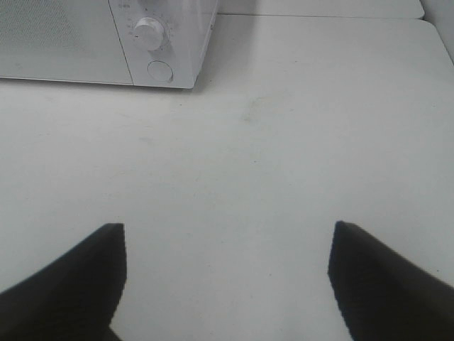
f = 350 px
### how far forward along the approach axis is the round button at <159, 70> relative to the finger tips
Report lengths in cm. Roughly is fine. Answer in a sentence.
In the gripper's forward direction, the gap from the tips to the round button at <159, 70> measures 41 centimetres.

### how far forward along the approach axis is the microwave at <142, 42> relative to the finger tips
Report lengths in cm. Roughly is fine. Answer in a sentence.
In the gripper's forward direction, the gap from the tips to the microwave at <142, 42> measures 37 centimetres.

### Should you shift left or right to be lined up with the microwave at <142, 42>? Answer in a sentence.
The lateral correction needed for the microwave at <142, 42> is to the left.

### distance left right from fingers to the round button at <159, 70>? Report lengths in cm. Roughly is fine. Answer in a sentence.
Measured sideways from the fingers, the position of the round button at <159, 70> is 9 centimetres to the left.

